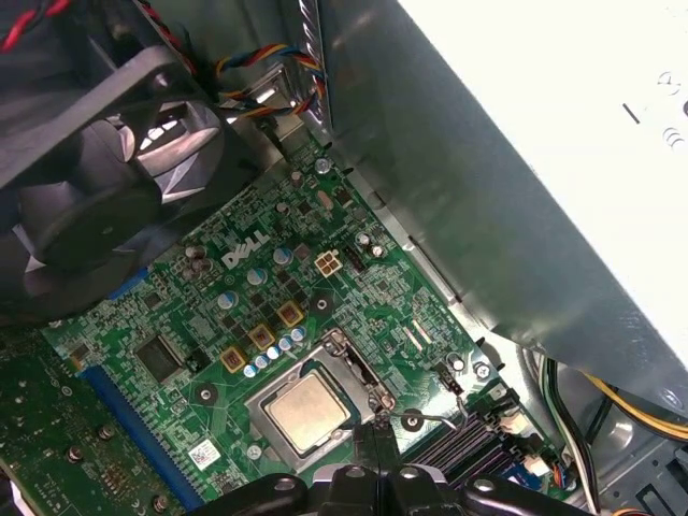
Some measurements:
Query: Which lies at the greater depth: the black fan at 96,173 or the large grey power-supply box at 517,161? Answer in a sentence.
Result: The black fan is the more distant one.
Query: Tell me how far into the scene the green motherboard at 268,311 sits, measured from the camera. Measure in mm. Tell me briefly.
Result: Around 217 mm.
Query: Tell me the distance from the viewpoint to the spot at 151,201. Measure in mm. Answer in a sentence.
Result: It's 124 mm away.
